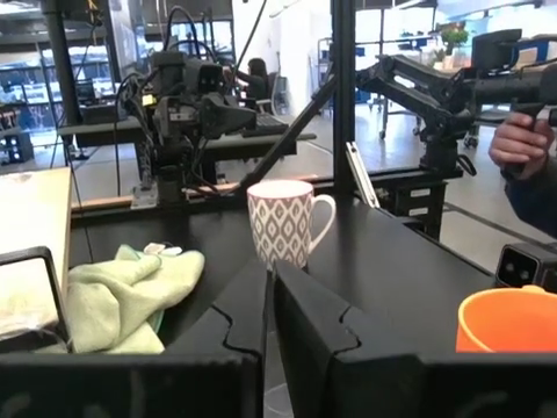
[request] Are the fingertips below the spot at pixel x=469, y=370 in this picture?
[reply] No.
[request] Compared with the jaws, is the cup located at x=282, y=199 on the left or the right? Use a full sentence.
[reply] The cup located at x=282, y=199 is positioned to the gripper's right.
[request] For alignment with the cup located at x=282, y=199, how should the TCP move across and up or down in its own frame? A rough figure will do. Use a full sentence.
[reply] Aligning the claw with the cup located at x=282, y=199 in the tool frame takes 2 inches right and 3 inches down.
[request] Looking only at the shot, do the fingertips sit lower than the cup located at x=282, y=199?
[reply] Yes.
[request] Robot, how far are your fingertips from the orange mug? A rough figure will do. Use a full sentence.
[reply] The gap from the gripper tips to the orange mug is around 9 inches.
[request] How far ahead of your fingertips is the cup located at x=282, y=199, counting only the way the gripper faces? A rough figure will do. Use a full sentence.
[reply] Along where the gripper points, the separation between its tips and the cup located at x=282, y=199 is 13 inches.
